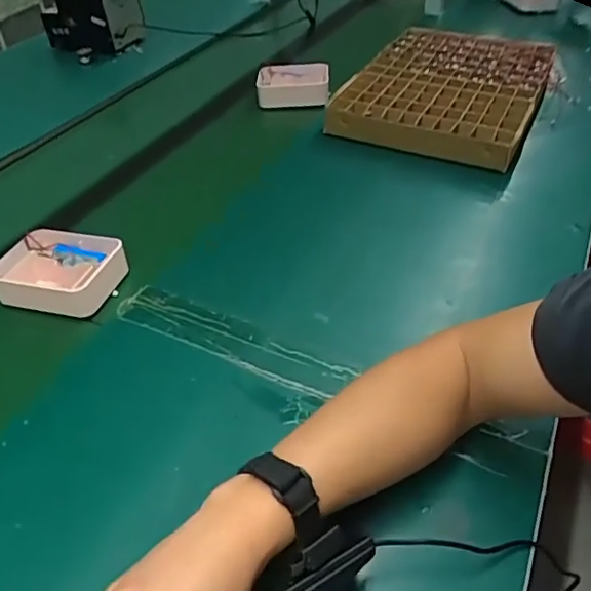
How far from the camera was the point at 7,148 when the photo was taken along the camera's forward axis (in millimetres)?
1385

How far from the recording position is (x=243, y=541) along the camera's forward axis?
13.44 inches

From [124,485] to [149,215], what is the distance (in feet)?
1.441

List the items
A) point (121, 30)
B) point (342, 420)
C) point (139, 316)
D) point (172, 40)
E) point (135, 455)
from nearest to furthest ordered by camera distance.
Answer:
point (342, 420) → point (135, 455) → point (139, 316) → point (121, 30) → point (172, 40)

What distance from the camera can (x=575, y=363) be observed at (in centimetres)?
35.6

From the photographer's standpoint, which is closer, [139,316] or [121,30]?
[139,316]

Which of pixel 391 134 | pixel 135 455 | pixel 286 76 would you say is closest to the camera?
pixel 135 455

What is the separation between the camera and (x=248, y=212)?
84.5 cm

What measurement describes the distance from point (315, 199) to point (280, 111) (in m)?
0.245

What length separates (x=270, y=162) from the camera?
88.4 centimetres

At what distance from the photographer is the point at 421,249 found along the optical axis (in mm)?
859

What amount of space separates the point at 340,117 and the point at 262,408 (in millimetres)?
519

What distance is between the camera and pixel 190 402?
522 mm

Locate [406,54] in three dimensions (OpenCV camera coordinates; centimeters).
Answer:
(19.8, -42.8, 101.9)

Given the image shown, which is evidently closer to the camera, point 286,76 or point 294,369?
point 294,369

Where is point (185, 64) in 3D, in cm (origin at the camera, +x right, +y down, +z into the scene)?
(-23.8, -50.0, 123.3)

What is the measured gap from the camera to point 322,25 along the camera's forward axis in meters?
1.311

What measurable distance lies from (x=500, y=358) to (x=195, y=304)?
327mm

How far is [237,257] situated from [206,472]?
447mm

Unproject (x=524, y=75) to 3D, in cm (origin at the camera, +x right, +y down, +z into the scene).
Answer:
(37.6, -36.0, 94.2)

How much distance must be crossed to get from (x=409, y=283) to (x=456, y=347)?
0.455 meters

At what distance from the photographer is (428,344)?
17.92 inches

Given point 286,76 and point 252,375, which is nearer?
point 252,375
